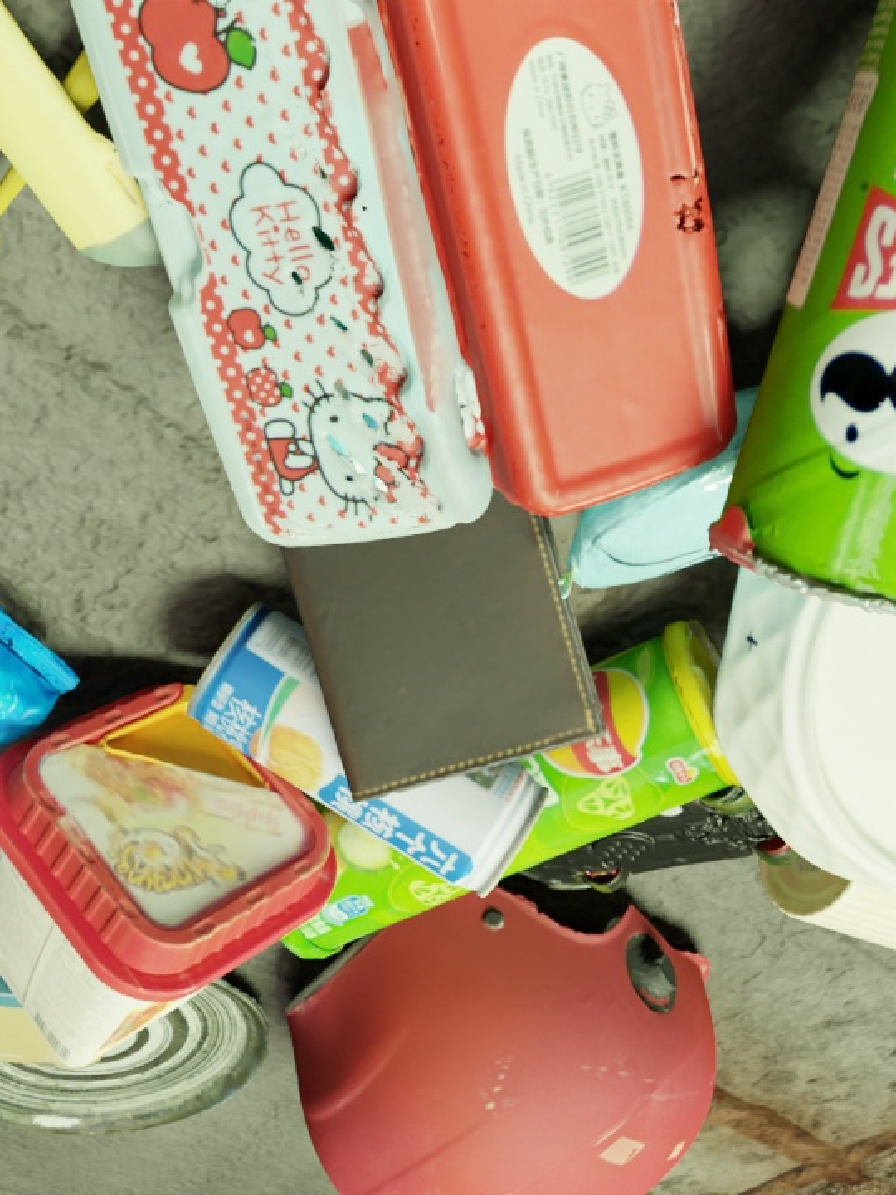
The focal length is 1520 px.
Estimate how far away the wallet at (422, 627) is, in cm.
54.4
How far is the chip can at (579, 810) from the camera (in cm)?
64.7
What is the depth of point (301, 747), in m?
0.557
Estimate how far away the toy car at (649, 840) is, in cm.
69.2
